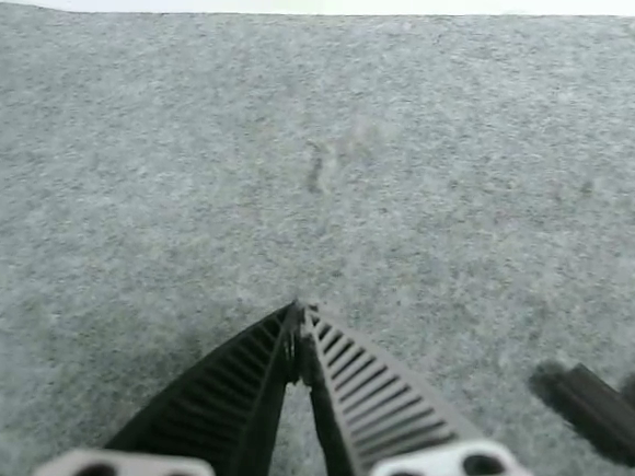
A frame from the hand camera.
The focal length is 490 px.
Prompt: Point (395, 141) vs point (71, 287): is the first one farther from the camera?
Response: Yes

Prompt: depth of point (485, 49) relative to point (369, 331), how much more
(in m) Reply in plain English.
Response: Subtracting the depth of point (369, 331) from that of point (485, 49) gives 0.146 m.

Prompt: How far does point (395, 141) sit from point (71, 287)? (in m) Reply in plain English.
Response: distance from point (71, 287) to point (395, 141) is roughly 0.193 m

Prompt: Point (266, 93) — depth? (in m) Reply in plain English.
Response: Point (266, 93) has a depth from the camera of 0.345 m.

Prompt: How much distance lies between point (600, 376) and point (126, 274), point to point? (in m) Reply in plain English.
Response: Straight-line distance, point (600, 376) to point (126, 274): 0.214 m.

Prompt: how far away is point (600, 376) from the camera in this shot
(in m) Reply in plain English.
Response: The range from the camera to point (600, 376) is 0.188 m.

